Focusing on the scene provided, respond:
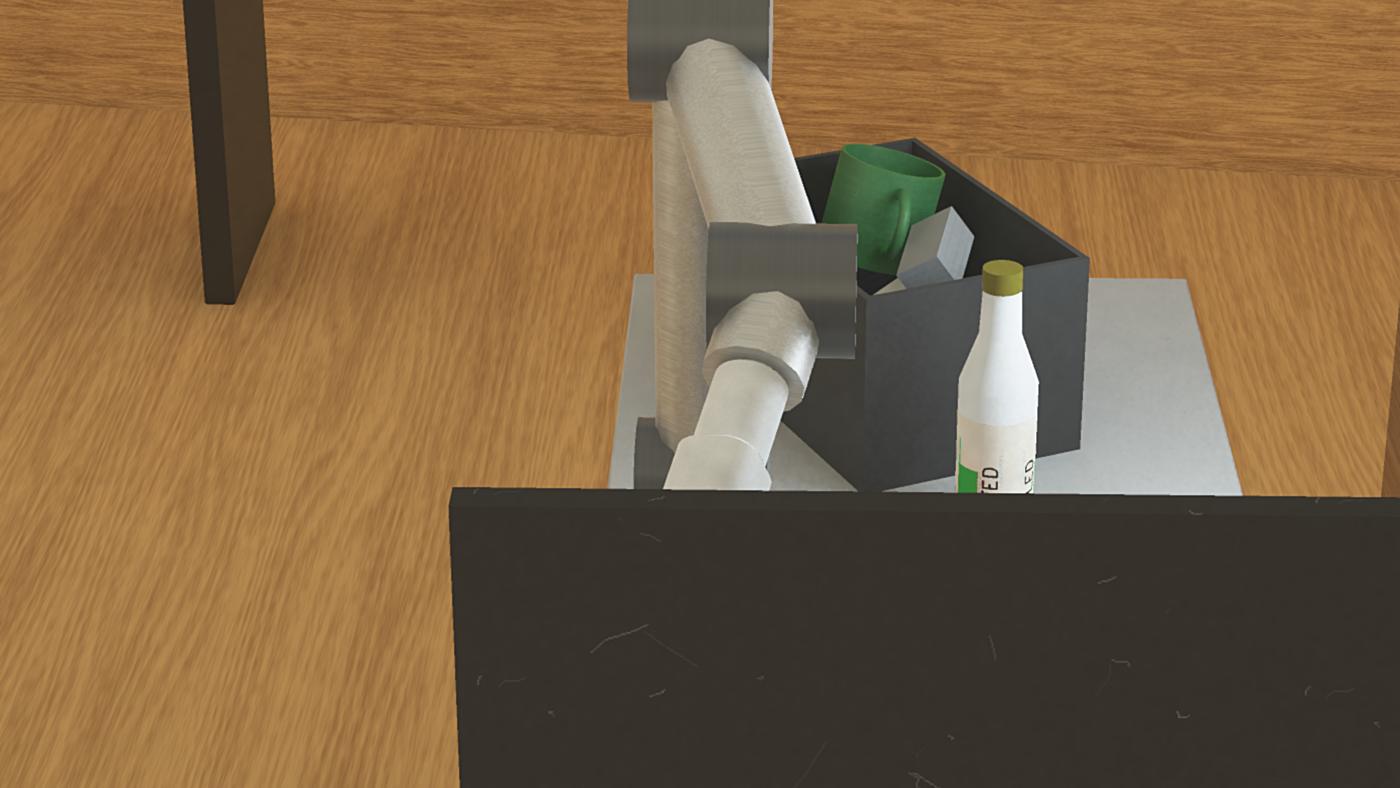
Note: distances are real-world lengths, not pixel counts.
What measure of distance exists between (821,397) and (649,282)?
0.395m

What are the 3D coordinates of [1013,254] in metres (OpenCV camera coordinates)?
(0.260, -0.116, 2.726)

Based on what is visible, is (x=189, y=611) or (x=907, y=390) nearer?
(x=907, y=390)

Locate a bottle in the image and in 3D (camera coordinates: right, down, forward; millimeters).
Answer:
[998, 393], at (224, 0, 2458)

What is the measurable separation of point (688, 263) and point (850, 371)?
0.501m

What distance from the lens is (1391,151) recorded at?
18.072 feet

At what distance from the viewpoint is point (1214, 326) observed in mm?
4985

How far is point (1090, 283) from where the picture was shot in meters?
3.005

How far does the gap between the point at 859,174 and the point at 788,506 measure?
1220 millimetres

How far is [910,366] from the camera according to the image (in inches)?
101.91

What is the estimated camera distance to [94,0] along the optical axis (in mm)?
5791

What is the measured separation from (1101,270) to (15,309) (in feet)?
5.562

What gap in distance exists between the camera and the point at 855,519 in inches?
59.85

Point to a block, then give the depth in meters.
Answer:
(935,250), 2.645 meters

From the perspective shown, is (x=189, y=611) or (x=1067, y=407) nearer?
(x=1067, y=407)

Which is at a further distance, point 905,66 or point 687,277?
point 905,66

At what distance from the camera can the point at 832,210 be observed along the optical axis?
274.2 centimetres

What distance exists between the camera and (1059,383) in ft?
8.717

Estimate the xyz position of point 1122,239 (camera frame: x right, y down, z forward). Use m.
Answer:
(0.682, -0.250, 5.299)
